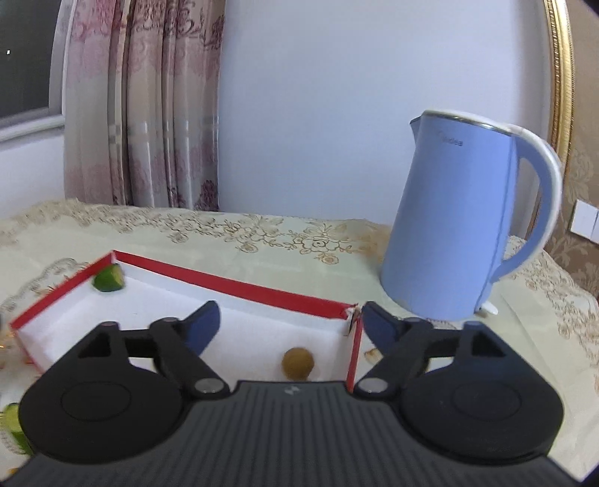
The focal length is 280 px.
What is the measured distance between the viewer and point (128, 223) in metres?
0.476

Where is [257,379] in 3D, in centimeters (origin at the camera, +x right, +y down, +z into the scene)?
(-2.8, 11.9, 21.0)

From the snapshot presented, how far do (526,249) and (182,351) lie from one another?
32.7 cm

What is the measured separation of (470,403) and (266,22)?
127.2 cm

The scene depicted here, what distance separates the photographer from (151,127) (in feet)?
2.618

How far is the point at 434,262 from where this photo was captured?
0.912 ft

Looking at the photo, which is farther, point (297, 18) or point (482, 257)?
point (297, 18)

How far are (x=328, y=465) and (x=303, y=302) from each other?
232 mm

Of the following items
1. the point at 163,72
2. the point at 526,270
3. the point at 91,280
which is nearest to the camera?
the point at 91,280

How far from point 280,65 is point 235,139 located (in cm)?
38.8

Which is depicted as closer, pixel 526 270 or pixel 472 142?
pixel 472 142

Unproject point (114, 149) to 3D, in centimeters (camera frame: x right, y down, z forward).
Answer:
(-57.9, -28.9, 75.6)

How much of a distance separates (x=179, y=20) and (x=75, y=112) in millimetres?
515

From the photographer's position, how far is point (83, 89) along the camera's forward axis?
0.603 m

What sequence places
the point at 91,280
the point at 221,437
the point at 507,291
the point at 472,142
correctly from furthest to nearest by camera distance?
the point at 507,291 → the point at 91,280 → the point at 472,142 → the point at 221,437

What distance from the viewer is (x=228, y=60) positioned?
105.0cm

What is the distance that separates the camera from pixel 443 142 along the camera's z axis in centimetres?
24.2

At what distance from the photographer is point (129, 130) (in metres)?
0.773

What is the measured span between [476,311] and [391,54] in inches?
33.51

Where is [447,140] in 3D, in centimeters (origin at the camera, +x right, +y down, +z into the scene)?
(15.8, -9.7, 23.7)

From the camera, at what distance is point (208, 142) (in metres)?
1.156

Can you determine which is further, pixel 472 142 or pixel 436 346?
pixel 472 142

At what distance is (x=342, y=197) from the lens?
1042 mm
